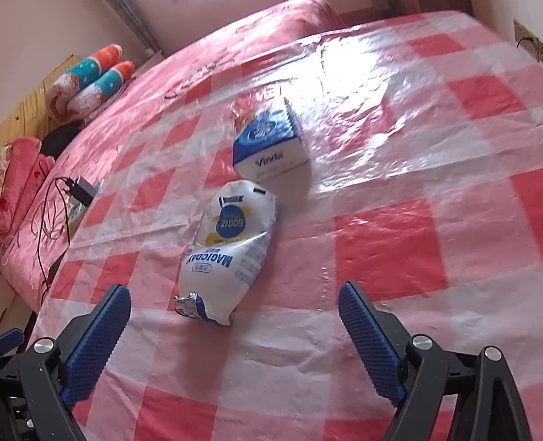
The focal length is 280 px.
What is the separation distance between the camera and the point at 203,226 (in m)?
0.187

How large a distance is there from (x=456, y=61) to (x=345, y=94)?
0.123 metres

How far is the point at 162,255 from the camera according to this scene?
21.4 centimetres

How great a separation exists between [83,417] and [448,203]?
0.289 metres

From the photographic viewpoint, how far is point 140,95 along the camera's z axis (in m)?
1.177

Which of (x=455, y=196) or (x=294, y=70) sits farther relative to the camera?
(x=294, y=70)

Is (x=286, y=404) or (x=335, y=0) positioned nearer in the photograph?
(x=286, y=404)

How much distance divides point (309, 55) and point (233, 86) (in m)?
0.117

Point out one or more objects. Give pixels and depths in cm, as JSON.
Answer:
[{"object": "blue-and-white tissue pack marked Vinda", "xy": [271, 145], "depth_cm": 19.2}]

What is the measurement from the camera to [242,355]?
0.447ft

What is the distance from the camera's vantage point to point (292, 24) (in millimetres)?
828

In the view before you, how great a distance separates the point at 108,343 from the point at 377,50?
347 millimetres

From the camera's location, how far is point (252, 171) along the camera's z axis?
205mm

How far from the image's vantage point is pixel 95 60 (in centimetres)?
155.1

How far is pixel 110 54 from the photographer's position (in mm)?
1650

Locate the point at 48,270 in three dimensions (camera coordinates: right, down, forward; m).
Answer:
(-0.565, 0.136, 0.551)

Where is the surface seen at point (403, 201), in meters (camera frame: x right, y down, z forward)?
(0.076, -0.010, 0.149)

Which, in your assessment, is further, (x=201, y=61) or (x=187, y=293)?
(x=201, y=61)
